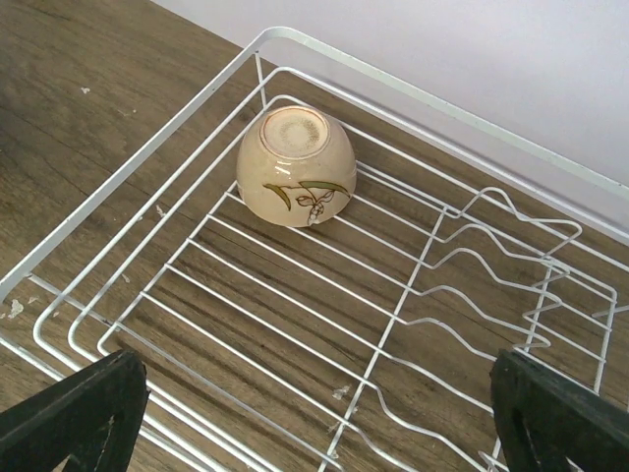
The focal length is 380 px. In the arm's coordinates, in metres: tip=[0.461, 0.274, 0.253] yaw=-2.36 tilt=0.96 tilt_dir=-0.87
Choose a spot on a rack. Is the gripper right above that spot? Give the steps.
Rack: at (529, 334)
Where the gripper would land: (282, 425)
Gap right in the picture ~ 0.217 m
Gap up in the picture ~ 0.077 m
Picture right, in the arm's axes = (cos(yaw), sin(yaw)) = (cos(-2.36), sin(-2.36)) = (-0.710, -0.704)
Picture up, in the arm's axes = (-sin(yaw), cos(yaw)) = (0.704, -0.710)
Move = gap right * picture right + gap up * picture up = 0.217 * (-0.710, -0.704) + 0.077 * (0.704, -0.710) = (-0.100, -0.207) m
New position = tip + move = (0.461, 0.274) + (-0.100, -0.207) = (0.361, 0.067) m
Length of the move = sqrt((-0.100)**2 + (-0.207)**2) = 0.230 m
Lined up (within 0.02 m)? 0.230 >= 0.02, so no
